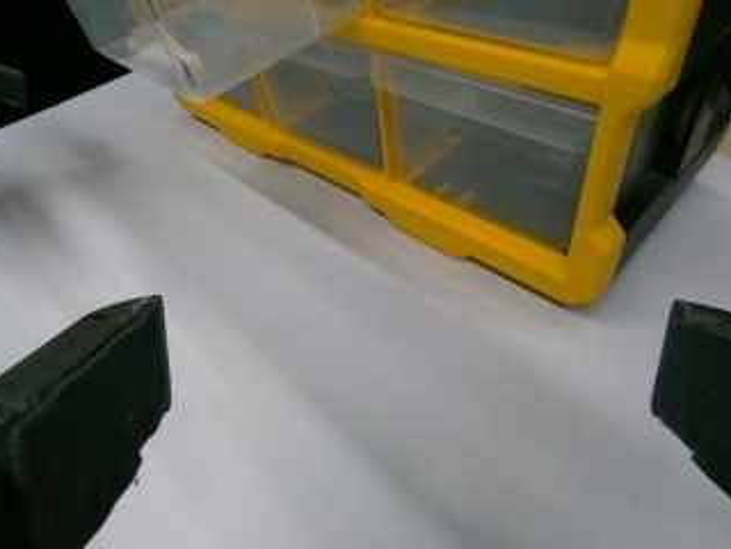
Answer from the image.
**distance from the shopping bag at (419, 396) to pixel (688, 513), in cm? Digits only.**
Shopping bag not visible

**How far is pixel (147, 44) from pixel (636, 492), in cm? Digits only.**
26.6

